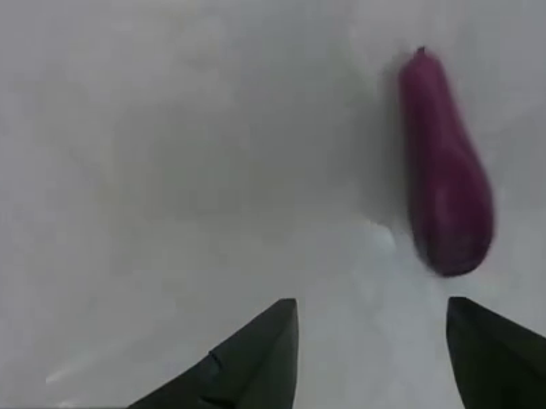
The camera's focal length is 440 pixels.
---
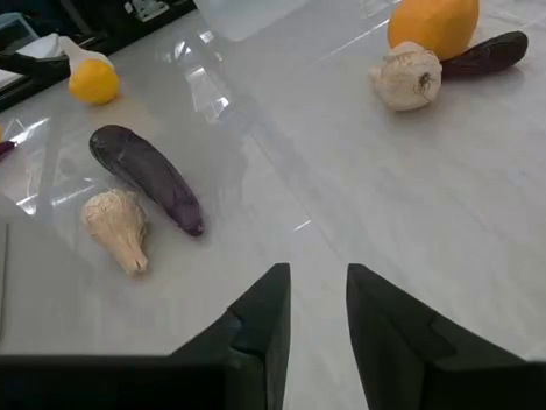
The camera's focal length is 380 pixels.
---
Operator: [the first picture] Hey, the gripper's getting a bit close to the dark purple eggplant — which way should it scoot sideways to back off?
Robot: Left.
